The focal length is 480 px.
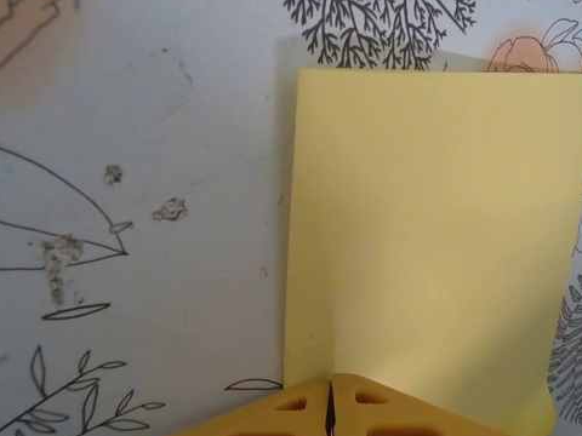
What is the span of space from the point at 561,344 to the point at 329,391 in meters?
0.103

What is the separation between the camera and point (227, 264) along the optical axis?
7.4cm

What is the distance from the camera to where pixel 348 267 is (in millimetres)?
86

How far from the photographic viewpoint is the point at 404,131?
0.084 m

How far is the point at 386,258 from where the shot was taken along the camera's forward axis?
9.0 cm

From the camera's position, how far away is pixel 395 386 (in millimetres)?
103

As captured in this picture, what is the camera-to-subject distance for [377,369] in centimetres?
9.9

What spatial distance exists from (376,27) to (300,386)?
0.206 feet

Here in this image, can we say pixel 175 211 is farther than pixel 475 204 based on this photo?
No

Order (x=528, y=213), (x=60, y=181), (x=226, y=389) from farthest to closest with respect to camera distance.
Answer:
(x=528, y=213) → (x=226, y=389) → (x=60, y=181)

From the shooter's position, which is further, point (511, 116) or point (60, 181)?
point (511, 116)

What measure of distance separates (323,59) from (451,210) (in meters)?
0.043

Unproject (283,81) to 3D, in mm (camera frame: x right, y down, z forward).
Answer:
(-1, -20, 71)

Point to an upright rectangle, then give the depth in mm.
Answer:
[441, 222], 96 mm

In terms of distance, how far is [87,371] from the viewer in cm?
6.7

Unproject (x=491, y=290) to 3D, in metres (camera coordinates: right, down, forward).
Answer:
(0.049, 0.018, 0.113)

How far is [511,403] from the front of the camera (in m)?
0.137

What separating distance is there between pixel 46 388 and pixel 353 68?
0.064 m
